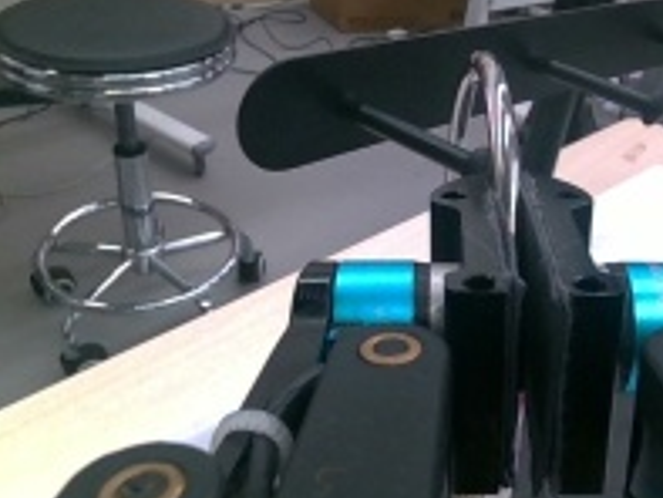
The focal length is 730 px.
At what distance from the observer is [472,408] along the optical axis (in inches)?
3.31

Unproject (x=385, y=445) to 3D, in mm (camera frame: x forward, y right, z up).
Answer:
(61, 5, -16)

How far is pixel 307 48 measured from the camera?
2340 mm

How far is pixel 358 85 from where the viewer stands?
0.533ft

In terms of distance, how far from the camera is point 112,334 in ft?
4.04

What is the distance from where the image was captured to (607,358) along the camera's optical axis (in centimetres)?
7.8

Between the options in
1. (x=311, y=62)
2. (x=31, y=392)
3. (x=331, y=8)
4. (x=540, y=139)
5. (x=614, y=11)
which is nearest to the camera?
(x=311, y=62)

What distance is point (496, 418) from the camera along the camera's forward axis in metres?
0.08

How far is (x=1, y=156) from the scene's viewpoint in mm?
1693

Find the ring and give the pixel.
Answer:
(493,122)

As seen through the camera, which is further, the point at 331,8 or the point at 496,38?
the point at 331,8

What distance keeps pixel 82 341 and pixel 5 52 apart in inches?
18.55

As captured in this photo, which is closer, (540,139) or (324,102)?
(324,102)

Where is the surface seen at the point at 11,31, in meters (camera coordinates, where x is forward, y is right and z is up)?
(0.968, -0.391, 0.271)

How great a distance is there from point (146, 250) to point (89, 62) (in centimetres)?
40.6

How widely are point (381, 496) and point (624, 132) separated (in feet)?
2.07

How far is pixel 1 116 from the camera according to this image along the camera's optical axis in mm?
1842

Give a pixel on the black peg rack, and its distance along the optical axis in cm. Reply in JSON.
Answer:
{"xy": [536, 82], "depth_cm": 19.8}

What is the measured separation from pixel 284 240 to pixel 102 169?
1.505 feet
